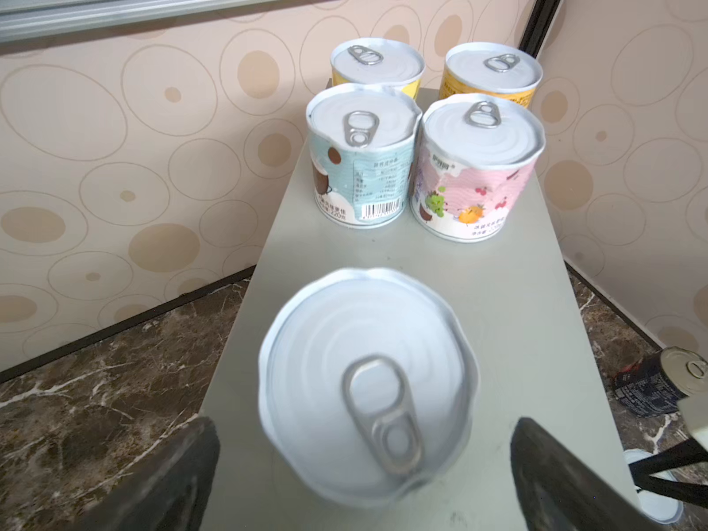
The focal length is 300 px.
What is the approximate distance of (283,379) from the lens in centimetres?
10.0

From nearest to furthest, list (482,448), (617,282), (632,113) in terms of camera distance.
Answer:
(482,448) → (632,113) → (617,282)

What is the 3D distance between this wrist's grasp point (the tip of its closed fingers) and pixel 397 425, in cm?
1.2

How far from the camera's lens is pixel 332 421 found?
93 mm

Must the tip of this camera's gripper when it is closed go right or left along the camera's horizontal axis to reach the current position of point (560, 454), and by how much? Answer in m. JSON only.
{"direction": "right", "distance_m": 0.049}

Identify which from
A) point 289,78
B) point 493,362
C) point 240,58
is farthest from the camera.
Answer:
point 289,78

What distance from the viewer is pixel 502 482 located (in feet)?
0.439

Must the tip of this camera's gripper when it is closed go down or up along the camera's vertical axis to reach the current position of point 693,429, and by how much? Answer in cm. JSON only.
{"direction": "down", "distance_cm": 4.5}

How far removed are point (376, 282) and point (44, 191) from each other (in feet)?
1.619

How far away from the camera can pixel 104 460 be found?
0.440 metres

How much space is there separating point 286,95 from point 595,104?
565 millimetres

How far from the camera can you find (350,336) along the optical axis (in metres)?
0.108

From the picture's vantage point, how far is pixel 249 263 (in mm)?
655

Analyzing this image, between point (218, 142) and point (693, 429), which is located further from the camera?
point (218, 142)

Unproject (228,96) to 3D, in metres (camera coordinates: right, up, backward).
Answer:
(-0.174, 0.220, -0.419)

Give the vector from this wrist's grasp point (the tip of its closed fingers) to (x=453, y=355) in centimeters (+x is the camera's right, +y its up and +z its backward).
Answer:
(3.3, 2.1, -1.1)

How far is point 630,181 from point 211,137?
734 millimetres

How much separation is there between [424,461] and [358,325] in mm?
45

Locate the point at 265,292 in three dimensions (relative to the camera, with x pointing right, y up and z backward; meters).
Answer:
(-0.055, -0.016, -0.189)

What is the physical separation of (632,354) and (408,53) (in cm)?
62.8

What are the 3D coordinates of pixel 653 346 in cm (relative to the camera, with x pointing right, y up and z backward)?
(57.5, -14.5, -55.0)

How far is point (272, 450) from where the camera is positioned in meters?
0.142

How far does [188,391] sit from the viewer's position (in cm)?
49.1

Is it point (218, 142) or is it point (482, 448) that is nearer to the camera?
point (482, 448)

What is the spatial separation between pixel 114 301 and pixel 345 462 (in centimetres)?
63.2

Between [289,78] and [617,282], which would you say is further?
[617,282]

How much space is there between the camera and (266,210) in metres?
0.587
